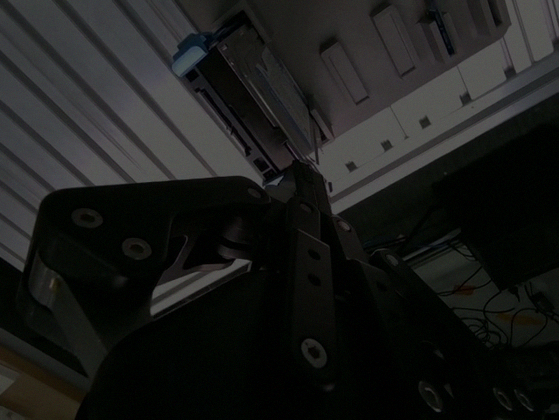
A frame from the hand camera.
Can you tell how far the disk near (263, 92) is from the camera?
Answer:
about 0.179 m
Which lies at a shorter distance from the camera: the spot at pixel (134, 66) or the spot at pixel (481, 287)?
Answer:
the spot at pixel (134, 66)
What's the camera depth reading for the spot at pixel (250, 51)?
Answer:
about 0.200 m
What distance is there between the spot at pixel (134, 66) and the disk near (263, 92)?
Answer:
about 0.185 m
